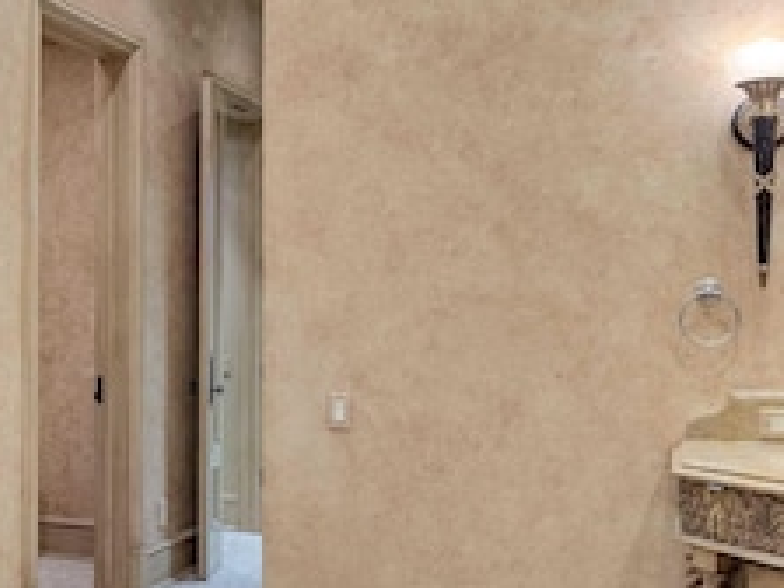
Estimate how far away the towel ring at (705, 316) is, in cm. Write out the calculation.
Edges: (709, 276), (709, 348)
Actual size: about 21.7 cm
Size in pixels = 348 - 276 = 72 px
Focal length: about 1100 px
Depth = focal length * actual size / size in pixels = 1100 * 21.7 / 72 = 331.5 cm
